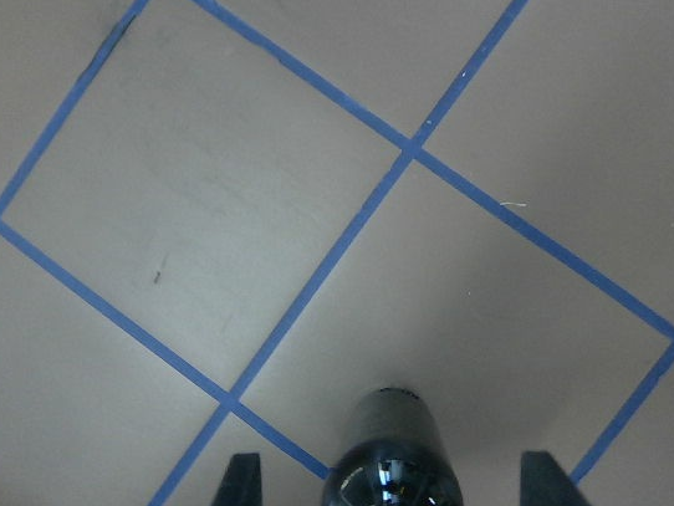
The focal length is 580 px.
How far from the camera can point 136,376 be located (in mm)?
452

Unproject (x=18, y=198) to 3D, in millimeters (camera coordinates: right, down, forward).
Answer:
(-254, -44, 464)

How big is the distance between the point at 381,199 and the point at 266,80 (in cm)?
12.7

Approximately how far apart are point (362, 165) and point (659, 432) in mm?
293

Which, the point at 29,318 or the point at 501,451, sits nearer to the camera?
the point at 501,451

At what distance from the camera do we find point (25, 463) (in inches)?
18.09

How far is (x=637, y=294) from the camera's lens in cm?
41.8

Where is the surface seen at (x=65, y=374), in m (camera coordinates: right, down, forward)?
(-0.216, 0.097, 0.457)

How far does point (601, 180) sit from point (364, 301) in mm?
195

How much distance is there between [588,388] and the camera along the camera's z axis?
16.51 inches

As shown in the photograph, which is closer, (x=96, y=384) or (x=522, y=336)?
(x=522, y=336)

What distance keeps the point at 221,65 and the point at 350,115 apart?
107 millimetres

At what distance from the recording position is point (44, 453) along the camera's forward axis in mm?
458

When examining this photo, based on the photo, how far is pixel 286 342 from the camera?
441 millimetres

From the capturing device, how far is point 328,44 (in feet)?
1.455

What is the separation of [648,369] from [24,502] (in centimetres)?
49.4

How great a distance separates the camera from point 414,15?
1.437 feet

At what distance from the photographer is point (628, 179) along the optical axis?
420 millimetres

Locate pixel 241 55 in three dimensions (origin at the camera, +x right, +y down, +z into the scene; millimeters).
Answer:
(-73, -152, 450)

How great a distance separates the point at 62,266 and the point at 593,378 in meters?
0.416
